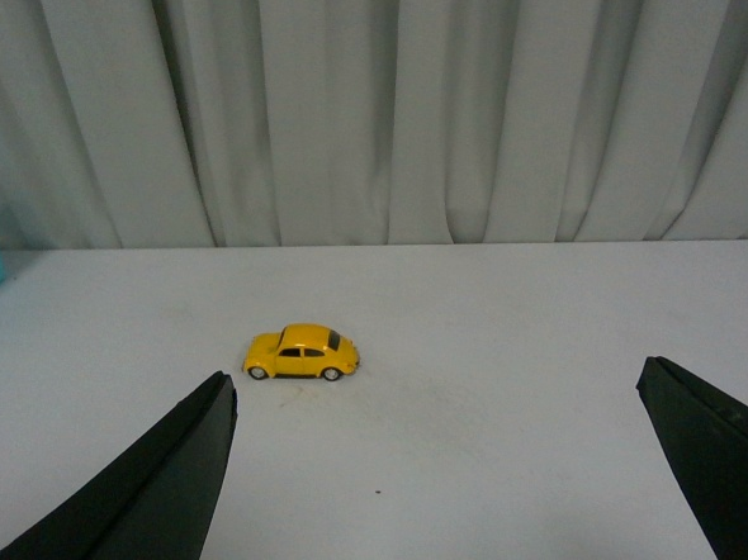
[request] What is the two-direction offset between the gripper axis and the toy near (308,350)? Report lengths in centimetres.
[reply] 6.6 to the left, 21.1 down
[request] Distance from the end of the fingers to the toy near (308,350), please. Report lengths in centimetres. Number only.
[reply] 34.1
